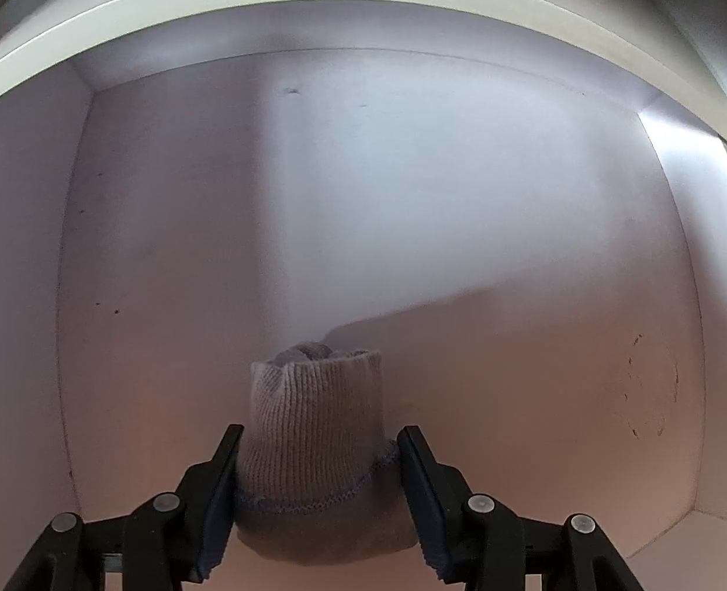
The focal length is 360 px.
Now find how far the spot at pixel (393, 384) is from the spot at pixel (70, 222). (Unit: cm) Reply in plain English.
About 15.6 cm, straight-line.
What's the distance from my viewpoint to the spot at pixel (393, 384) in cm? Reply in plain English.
The spot at pixel (393, 384) sits about 12.4 cm away.
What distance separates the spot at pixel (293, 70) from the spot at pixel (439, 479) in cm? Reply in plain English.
roughly 17.6 cm
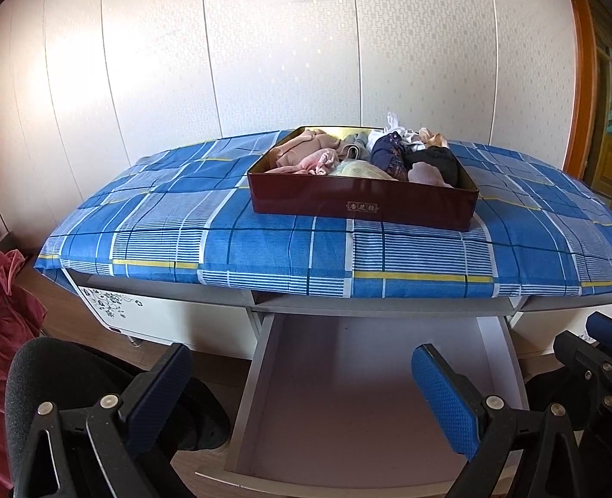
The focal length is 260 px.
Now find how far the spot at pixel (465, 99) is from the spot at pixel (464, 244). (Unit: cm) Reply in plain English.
About 57.9 cm, straight-line.
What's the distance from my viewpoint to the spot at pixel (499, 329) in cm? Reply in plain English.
The spot at pixel (499, 329) sits about 39.0 cm away.
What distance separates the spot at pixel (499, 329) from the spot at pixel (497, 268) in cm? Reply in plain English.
roughly 23.2 cm
